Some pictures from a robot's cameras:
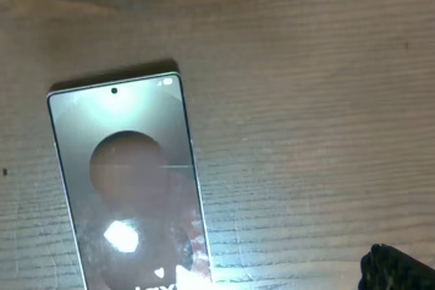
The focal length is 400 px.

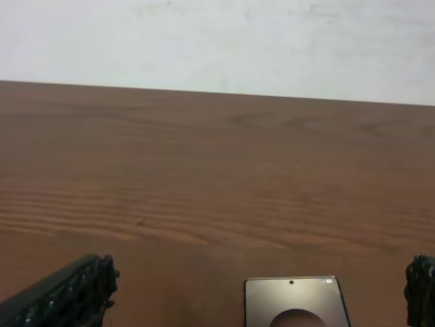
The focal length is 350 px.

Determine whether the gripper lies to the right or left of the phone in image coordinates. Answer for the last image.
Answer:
left
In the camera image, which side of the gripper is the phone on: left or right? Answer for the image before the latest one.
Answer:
left
